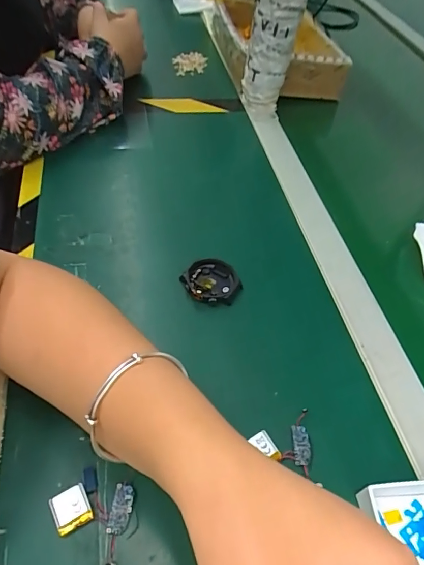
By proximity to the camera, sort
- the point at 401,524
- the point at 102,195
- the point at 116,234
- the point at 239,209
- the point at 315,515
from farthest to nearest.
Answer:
the point at 239,209, the point at 102,195, the point at 116,234, the point at 401,524, the point at 315,515

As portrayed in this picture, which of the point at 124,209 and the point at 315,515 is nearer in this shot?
the point at 315,515

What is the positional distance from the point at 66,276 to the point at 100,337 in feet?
0.209

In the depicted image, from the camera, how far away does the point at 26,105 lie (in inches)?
17.79

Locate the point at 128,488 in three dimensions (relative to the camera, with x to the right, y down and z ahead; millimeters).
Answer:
(-55, 136, 268)

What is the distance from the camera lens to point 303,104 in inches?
26.26

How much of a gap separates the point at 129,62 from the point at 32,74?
0.255 meters

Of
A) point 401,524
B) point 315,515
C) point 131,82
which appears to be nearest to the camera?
point 315,515

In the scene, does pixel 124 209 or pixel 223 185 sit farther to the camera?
pixel 223 185

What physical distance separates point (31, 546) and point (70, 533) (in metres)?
0.024

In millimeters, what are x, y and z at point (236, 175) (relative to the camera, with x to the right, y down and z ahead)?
(32, -142, 536)

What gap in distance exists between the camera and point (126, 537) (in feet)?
0.836

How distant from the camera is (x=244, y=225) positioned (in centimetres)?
51.9

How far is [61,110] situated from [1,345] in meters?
0.352

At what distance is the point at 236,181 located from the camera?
53.1 cm

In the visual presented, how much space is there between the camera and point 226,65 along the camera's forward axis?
678 millimetres

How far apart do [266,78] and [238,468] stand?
0.550 metres

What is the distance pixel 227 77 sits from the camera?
28.09 inches

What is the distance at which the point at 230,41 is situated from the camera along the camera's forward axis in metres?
0.675

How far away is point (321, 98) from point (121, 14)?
0.335m

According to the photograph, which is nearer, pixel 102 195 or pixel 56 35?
pixel 102 195

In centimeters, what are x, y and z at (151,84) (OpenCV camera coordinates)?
(-10.4, -33.9, 69.0)

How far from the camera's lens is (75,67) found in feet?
1.659
